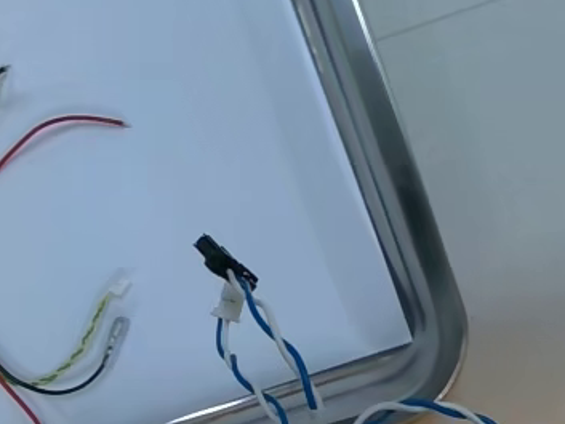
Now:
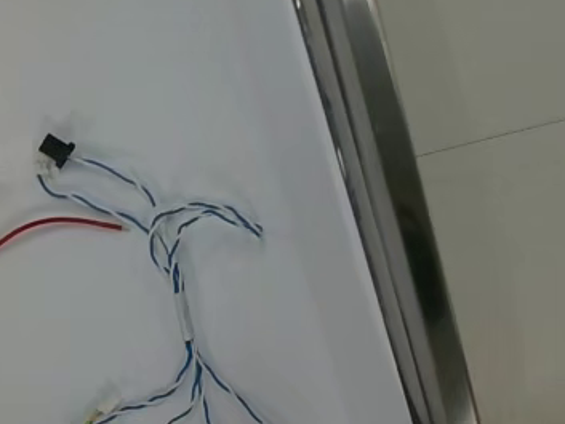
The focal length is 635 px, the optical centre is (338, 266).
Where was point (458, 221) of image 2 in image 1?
[422, 95]
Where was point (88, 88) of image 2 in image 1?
[91, 3]
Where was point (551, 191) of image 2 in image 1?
[506, 60]
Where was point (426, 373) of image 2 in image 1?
[398, 227]
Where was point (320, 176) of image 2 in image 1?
[294, 63]
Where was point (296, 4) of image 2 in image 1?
out of view
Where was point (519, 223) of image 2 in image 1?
[479, 93]
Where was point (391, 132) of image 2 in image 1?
out of view
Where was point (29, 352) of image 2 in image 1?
[49, 242]
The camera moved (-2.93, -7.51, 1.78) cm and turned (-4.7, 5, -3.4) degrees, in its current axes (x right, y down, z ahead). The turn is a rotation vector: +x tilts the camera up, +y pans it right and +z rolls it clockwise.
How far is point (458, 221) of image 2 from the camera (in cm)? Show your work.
In image 1: (422, 95)
Lens distortion: small
With the camera's turn undone = (422, 95) rotated by (4.7, -5, 3.4) degrees = (379, 43)
Shift in y = 43 − 221 = -178 px
Pixels from centre = 43 − 266 = -223 px
Depth = (focal length × move down − pixels from centre × move ahead) ÷ shift = (635 × (-7.51) − (-223) × 1.78) ÷ (-178) = (-4768.85 − (-396.94)) ÷ (-178) = -4371.91 ÷ (-178) = 24.6 cm
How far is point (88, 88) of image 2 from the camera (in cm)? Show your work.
In image 1: (91, 3)
Lens distortion: small
With the camera's turn undone = (91, 3) rotated by (4.7, -5, 3.4) degrees = (32, -90)
Shift in y = -90 − 88 = -178 px
Pixels from centre = -90 − 266 = -356 px
Depth = (focal length × move down − pixels from centre × move ahead) ÷ shift = (635 × (-7.51) − (-356) × 1.78) ÷ (-178) = (-4768.85 − (-633.68)) ÷ (-178) = -4135.17 ÷ (-178) = 23.2 cm
